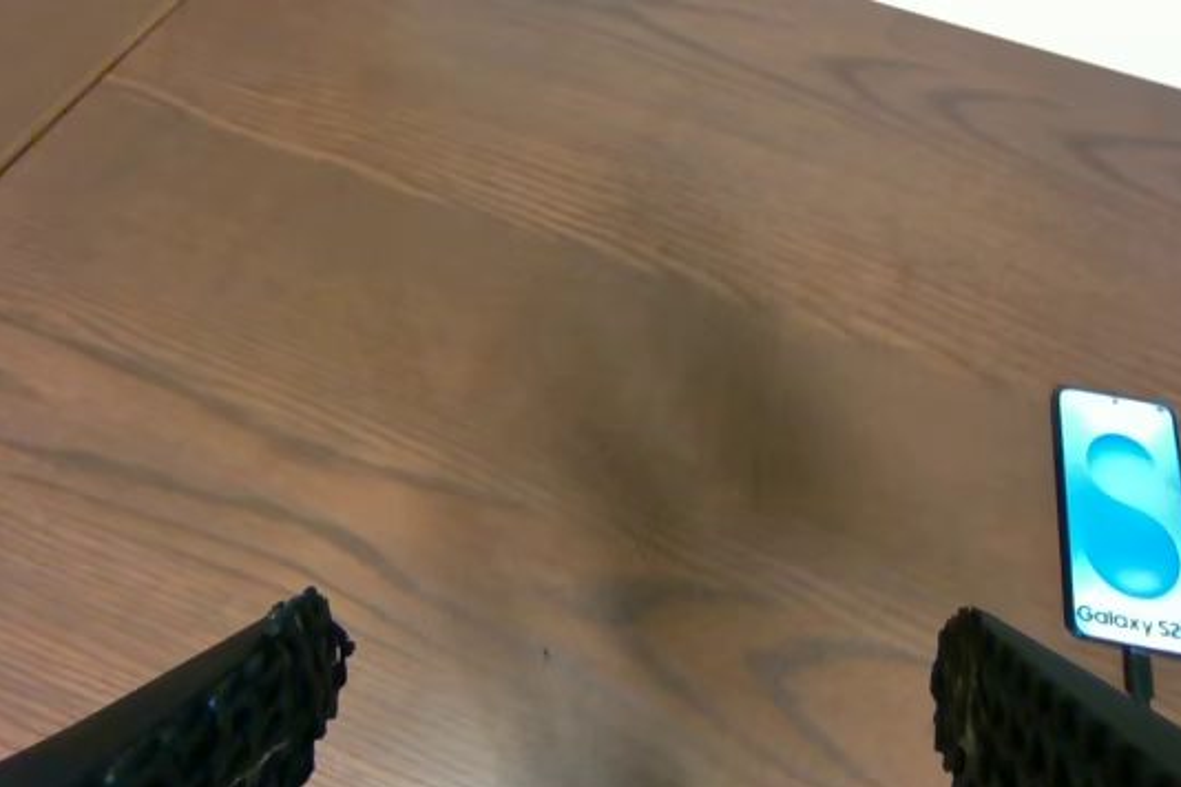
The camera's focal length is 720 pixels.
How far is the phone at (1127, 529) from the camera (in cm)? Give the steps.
Physical size ≈ 15.3 cm
Opposite edges: (1114, 396), (1139, 646)
Size in the image = √((1139 − 1114)² + (646 − 396)²) = 251 px
Distance from the camera = focal length × physical size ÷ size in the image = 720 × 15.3 ÷ 251 = 43.9 cm
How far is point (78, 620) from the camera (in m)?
0.376
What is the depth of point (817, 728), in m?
0.369
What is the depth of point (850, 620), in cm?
39.3
